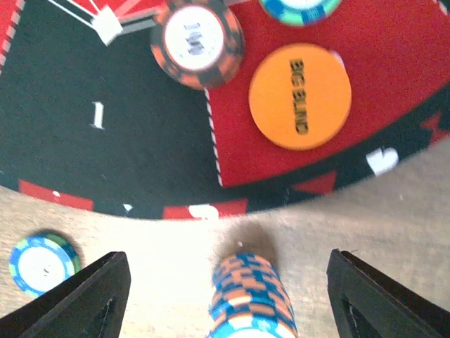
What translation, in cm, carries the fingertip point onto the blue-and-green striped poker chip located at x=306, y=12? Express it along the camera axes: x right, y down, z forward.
3.6, -10.4, 2.6

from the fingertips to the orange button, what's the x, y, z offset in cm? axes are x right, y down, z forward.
3.6, -7.3, 3.7

